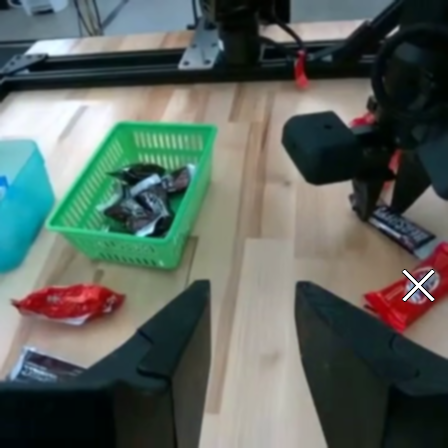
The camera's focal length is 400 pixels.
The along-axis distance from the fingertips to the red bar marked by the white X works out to 7 inches.
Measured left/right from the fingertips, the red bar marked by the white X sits 5 inches to the right.
